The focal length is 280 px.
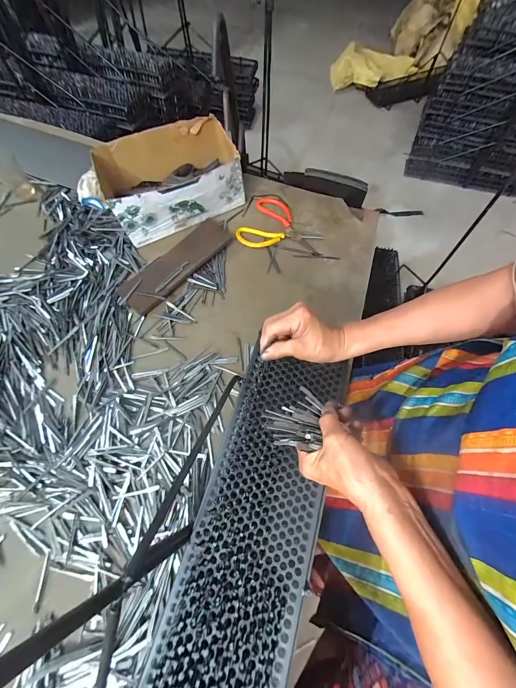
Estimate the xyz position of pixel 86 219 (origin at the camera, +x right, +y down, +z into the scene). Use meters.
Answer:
(-0.387, -0.280, 0.633)

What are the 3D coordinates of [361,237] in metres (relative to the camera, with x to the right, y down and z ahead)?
(0.228, -0.234, 0.619)

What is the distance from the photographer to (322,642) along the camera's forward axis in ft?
1.481

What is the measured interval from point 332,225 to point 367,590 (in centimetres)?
65.1

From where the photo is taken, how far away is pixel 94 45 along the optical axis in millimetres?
1116

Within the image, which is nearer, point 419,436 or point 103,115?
point 419,436

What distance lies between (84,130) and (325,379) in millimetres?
1020

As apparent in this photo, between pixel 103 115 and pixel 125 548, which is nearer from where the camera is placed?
pixel 125 548

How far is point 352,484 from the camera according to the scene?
0.267 meters

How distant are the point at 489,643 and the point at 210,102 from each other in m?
1.665

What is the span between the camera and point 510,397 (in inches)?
9.09

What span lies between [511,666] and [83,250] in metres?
0.823

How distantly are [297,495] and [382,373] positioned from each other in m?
0.250

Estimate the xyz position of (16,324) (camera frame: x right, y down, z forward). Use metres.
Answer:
(-0.461, -0.037, 0.538)

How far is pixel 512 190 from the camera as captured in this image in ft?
4.223

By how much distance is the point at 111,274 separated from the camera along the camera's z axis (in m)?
0.592

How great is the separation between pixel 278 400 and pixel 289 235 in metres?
0.389

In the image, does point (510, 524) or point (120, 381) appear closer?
point (510, 524)

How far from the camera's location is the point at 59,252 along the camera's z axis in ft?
2.024

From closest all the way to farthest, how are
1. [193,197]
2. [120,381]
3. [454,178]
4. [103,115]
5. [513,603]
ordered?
[513,603]
[120,381]
[193,197]
[103,115]
[454,178]

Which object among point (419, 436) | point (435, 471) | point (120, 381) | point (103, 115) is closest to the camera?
point (435, 471)

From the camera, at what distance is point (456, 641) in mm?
206

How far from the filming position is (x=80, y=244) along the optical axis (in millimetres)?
616
